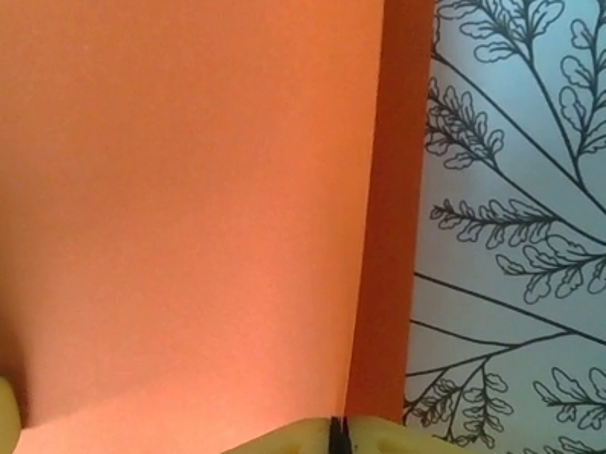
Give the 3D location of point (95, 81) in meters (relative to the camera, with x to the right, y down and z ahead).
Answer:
(-0.033, -0.023, 0.095)

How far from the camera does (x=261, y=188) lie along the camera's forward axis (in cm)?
9.0

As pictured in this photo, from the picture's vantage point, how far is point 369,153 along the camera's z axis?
85 millimetres

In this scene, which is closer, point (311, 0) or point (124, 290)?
point (311, 0)

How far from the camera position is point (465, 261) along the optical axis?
88mm

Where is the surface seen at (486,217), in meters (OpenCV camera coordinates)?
(0.027, -0.001, 0.085)

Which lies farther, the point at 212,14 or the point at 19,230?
the point at 19,230

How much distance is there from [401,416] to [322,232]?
0.116 ft

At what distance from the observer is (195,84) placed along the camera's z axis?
90mm

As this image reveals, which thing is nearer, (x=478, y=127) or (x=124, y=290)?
(x=478, y=127)

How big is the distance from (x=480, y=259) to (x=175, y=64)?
0.177 ft

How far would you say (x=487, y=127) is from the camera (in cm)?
8.2

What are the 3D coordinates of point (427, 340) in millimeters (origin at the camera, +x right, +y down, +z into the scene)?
(20, 18, 94)

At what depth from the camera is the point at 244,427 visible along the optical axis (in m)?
0.10

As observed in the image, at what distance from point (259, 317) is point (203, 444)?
0.03 m

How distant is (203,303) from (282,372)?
0.67 inches

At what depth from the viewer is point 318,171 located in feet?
0.28

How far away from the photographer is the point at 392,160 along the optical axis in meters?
0.09

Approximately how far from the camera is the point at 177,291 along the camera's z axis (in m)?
0.10

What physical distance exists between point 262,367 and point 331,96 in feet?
0.15

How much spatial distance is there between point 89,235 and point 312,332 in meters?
0.04
